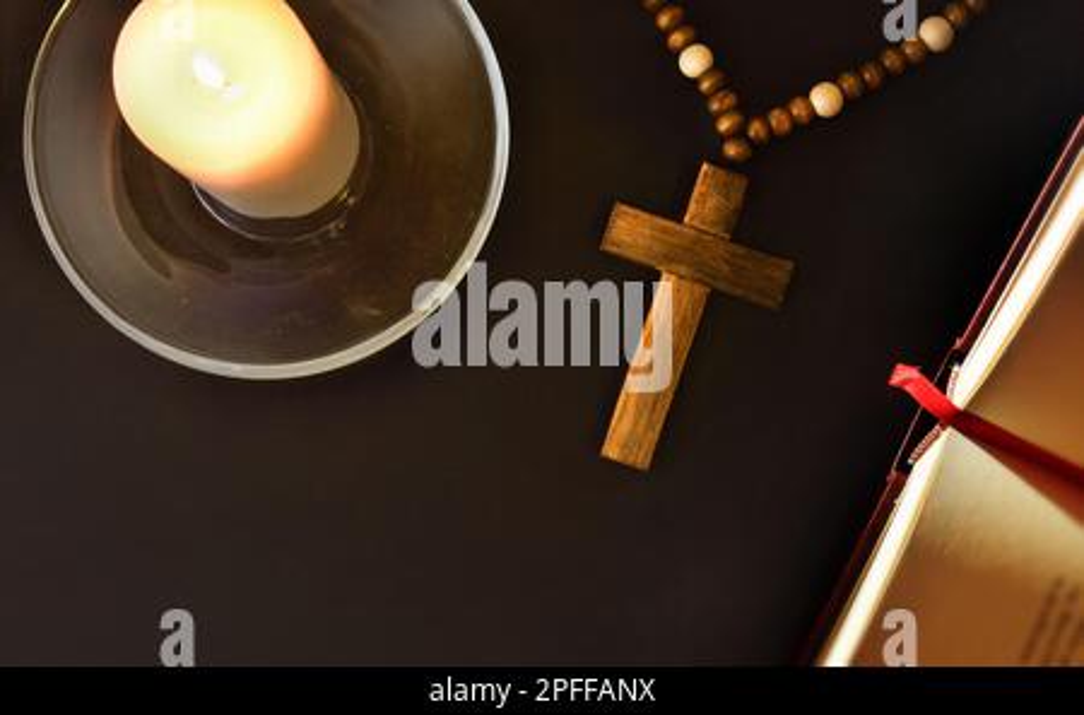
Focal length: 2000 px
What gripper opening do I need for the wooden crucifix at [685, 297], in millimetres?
It measures about 55 millimetres.

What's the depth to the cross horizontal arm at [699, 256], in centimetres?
59.8 centimetres, roughly.

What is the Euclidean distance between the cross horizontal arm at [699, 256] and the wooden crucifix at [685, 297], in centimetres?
That's roughly 1.3 centimetres.

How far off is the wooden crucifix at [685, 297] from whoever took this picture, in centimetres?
It's 59.9 centimetres away.

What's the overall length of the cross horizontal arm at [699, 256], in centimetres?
5.6 centimetres or so.

